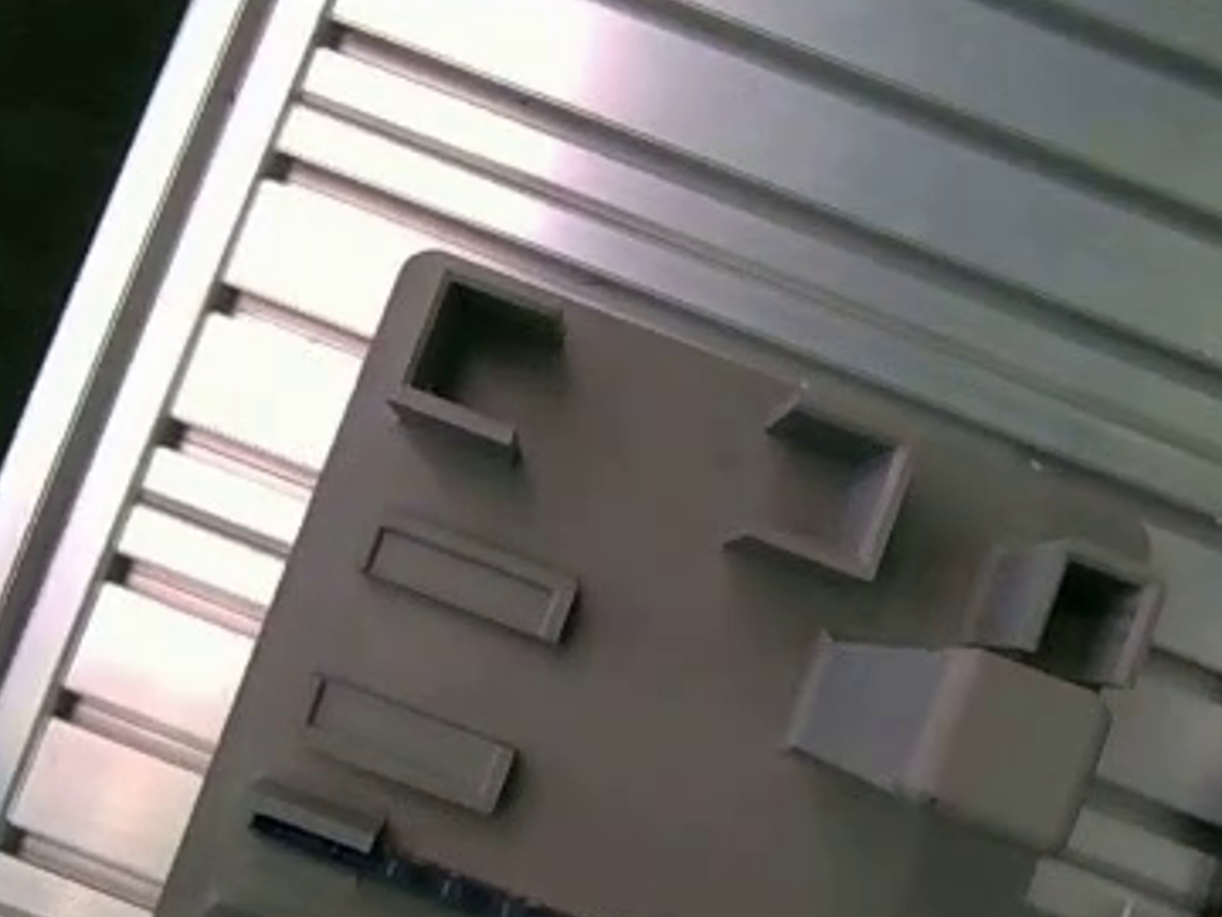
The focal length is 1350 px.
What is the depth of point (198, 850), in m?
0.36
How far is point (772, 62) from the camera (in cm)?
37.7
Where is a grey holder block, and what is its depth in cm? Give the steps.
Pixel: (965, 731)
Edge pixels: (919, 800), (979, 649)
Size in the image = sqrt((979 - 919)^2 + (800 - 649)^2) = 162 px
Physical size: about 2.7 cm
Depth = focal length * physical size / size in the image = 1350 * 2.7 / 162 = 22.5 cm
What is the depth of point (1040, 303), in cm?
37.3
